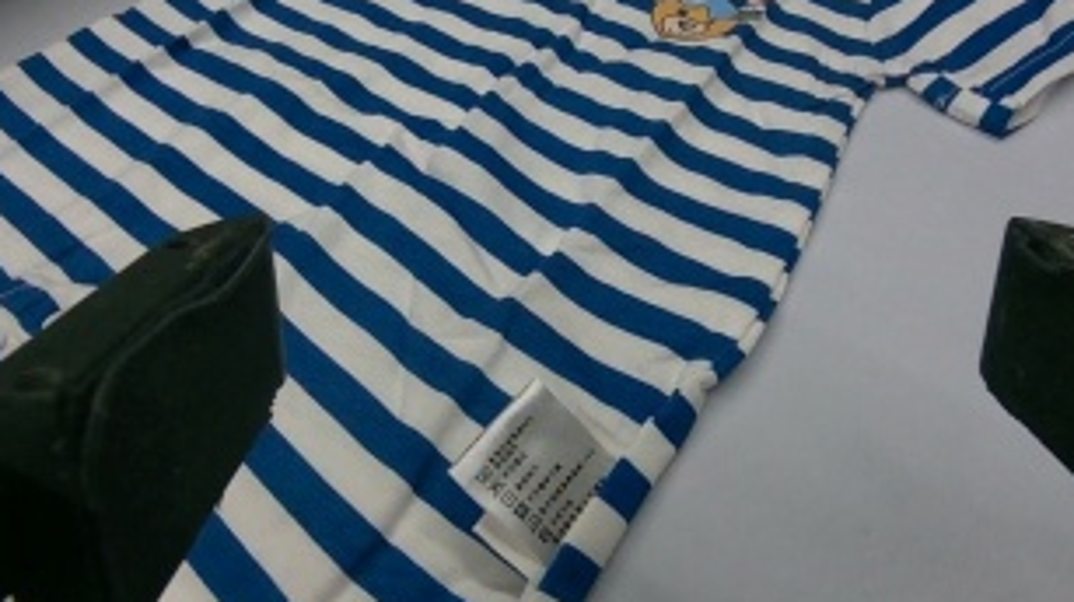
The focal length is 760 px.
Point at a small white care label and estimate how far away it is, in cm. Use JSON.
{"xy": [533, 467], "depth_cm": 14.4}
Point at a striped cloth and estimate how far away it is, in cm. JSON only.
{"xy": [523, 89], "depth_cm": 24.7}
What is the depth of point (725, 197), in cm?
20.5
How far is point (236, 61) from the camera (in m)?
0.276
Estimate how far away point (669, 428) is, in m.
0.158
